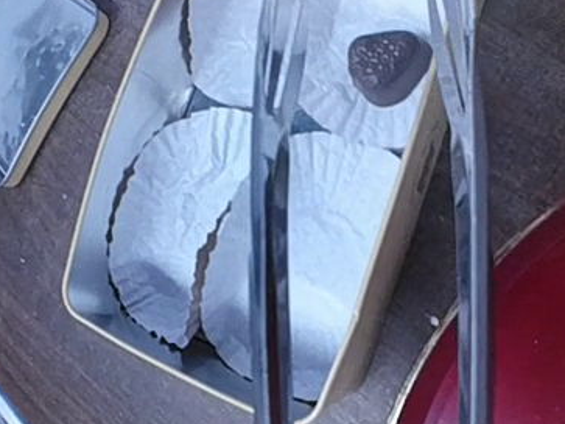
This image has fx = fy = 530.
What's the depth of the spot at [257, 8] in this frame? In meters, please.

0.230 meters

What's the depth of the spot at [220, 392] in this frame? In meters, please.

0.167 meters

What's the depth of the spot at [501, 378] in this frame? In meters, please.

0.173 meters

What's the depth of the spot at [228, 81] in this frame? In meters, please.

0.230 meters

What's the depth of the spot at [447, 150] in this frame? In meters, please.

0.196 meters

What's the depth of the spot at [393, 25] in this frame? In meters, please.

0.206 meters

